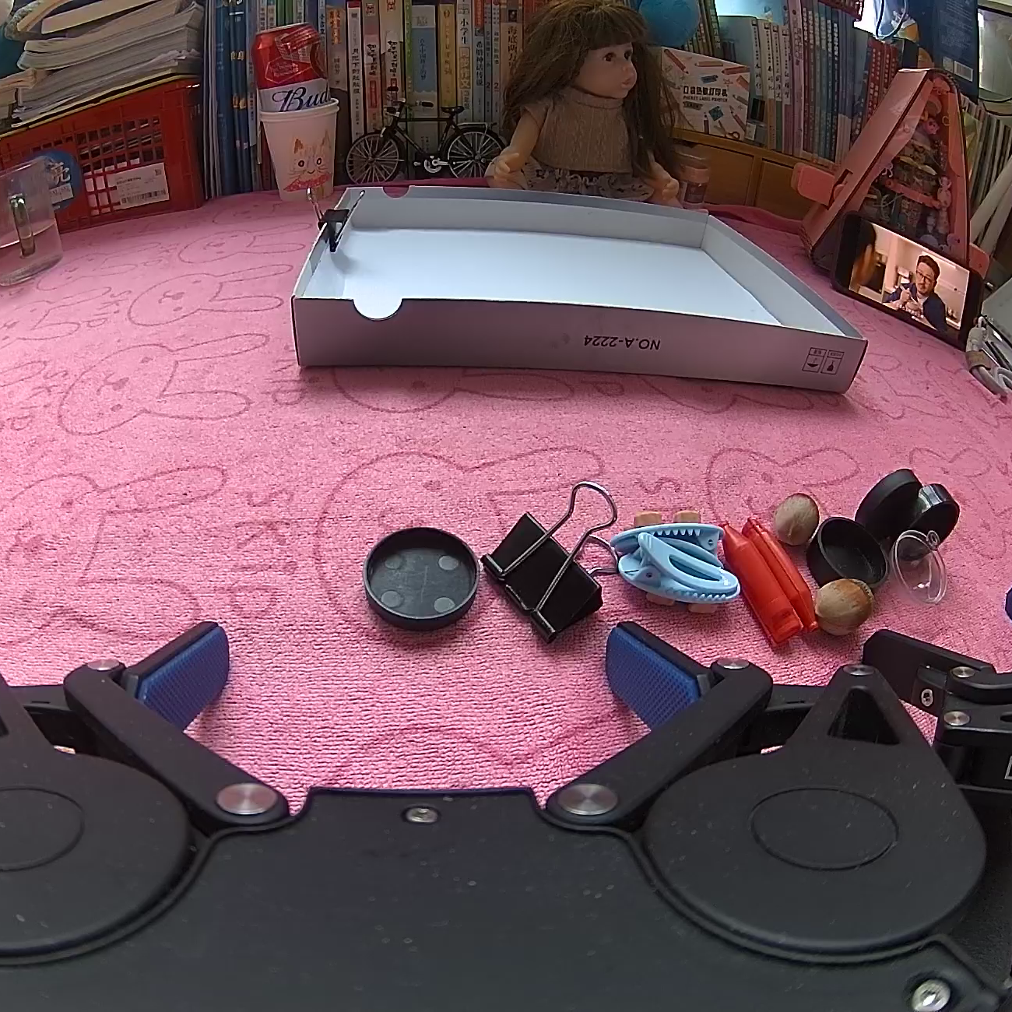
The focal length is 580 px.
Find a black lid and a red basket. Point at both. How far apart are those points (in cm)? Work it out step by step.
Black lid: at (422, 578), depth ≈ 17.3 cm
Red basket: at (114, 154), depth ≈ 48.5 cm
Gap across the image ≈ 51.3 cm
Depth gap = 48.5 − 17.3 = 31.2 cm
Distance = √(gap across the image² + depth gap²) = √(51.3² + 31.2²) = 60.0 cm
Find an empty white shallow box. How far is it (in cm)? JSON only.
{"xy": [550, 270], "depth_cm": 36.2}
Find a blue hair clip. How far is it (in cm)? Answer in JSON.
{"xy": [679, 561], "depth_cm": 16.8}
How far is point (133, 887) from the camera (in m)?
0.041
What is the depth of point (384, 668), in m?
0.156
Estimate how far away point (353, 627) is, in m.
0.165
